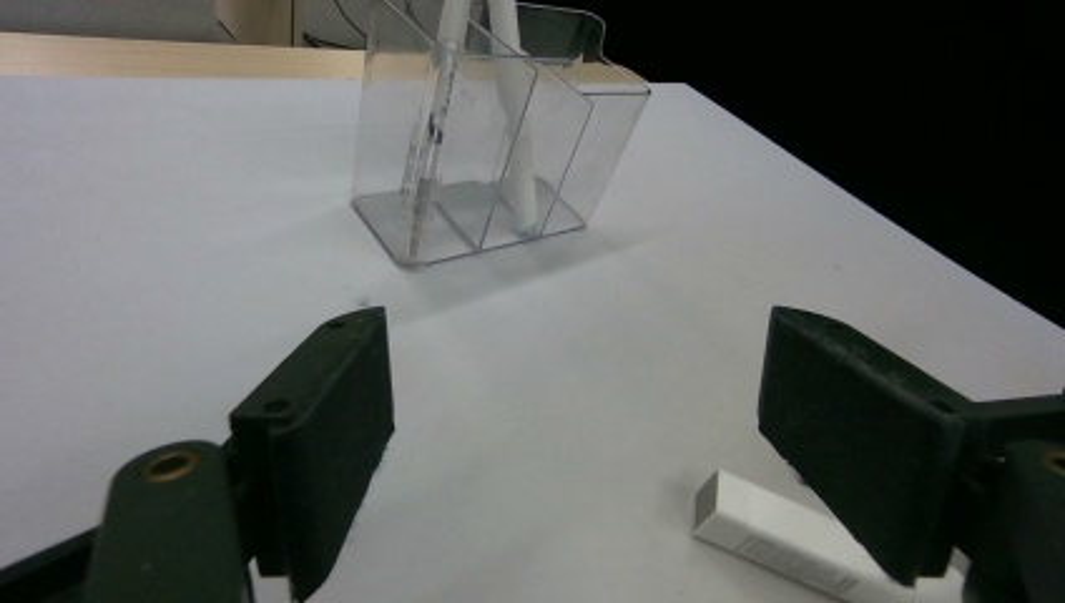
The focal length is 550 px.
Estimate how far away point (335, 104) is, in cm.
34.3
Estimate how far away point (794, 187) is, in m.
0.490
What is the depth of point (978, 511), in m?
0.063
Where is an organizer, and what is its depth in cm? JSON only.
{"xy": [498, 119], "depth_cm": 21.9}
